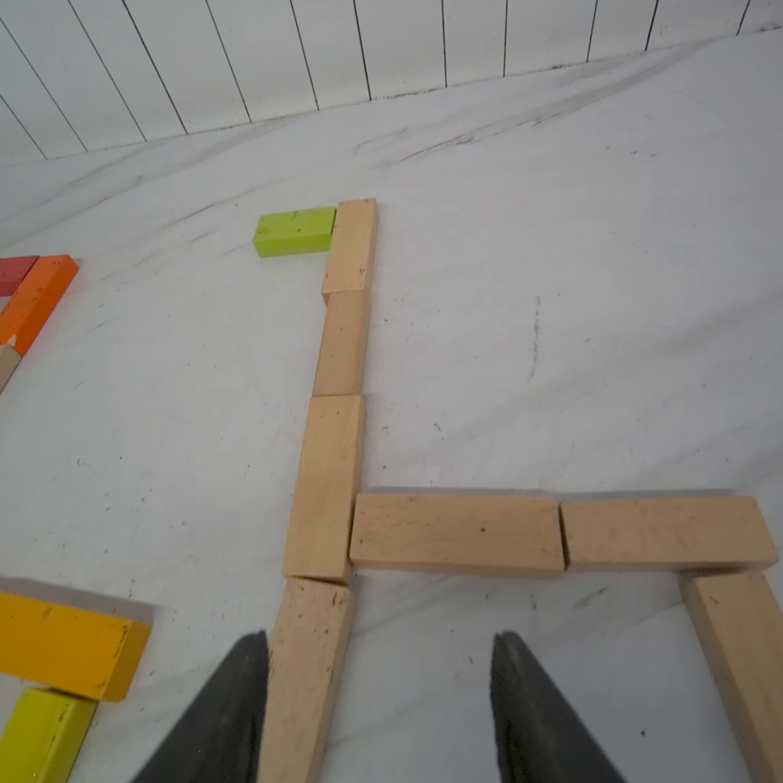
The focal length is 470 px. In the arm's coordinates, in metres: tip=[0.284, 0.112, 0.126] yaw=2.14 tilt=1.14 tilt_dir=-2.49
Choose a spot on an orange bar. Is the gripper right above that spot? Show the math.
Orange bar: pixel (23, 315)
Spot straight below the gripper: (429, 718)
Error right in the picture ≈ -0.285 m
Error up in the picture ≈ 0.236 m
Picture right, in the arm's axes = (cos(yaw), sin(yaw)) = (cos(2.14), sin(2.14)) = (-0.539, 0.842)
Picture up, in the arm's axes = (-sin(yaw), cos(yaw)) = (-0.842, -0.539)
Move = error right × picture right + error up × picture up = -0.285 × (-0.539, 0.842) + 0.236 × (-0.842, -0.539) = (-0.045, -0.367) m
New position = tip + move = (0.284, 0.112) + (-0.045, -0.367) = (0.239, -0.255) m
Length of the move = √((-0.045)² + (-0.367)²) = 0.370 m
Lined up (within 0.02 m)? 0.370 ≥ 0.02, so no
